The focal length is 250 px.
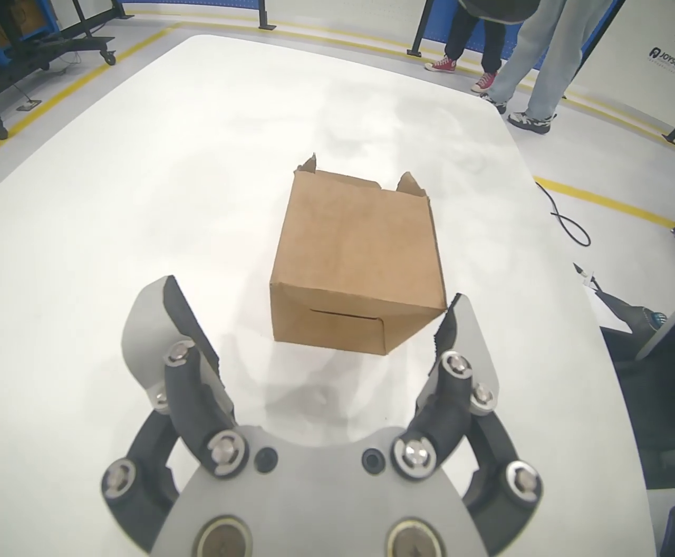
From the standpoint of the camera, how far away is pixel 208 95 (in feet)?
1.094

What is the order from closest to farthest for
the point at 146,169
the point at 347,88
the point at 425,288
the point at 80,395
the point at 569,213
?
the point at 425,288 < the point at 80,395 < the point at 146,169 < the point at 347,88 < the point at 569,213

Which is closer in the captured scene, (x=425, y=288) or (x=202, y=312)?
(x=425, y=288)

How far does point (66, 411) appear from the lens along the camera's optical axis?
5.39 inches

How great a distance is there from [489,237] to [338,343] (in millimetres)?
211

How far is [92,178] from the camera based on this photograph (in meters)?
0.231

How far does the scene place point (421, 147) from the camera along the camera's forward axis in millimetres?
337

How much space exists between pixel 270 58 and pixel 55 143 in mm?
357

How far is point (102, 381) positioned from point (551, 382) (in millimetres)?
320

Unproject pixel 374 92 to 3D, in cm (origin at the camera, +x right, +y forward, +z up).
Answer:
(8.5, 40.5, 31.6)

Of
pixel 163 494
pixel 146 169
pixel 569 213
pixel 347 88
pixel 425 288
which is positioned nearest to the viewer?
pixel 163 494

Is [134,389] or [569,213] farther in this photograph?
[569,213]

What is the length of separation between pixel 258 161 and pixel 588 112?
356.7 centimetres

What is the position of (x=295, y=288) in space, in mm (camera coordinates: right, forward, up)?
(-12, 115, -3)

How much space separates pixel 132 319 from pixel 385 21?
125.89 inches

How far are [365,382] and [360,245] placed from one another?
0.097m

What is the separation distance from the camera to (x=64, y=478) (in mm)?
120

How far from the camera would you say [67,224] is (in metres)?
0.201

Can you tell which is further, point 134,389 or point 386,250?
point 134,389

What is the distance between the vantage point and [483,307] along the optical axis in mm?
217

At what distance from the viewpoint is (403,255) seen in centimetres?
12.9

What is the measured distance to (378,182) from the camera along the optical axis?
0.933ft

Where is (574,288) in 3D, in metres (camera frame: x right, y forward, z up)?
(0.258, 0.244, -0.006)
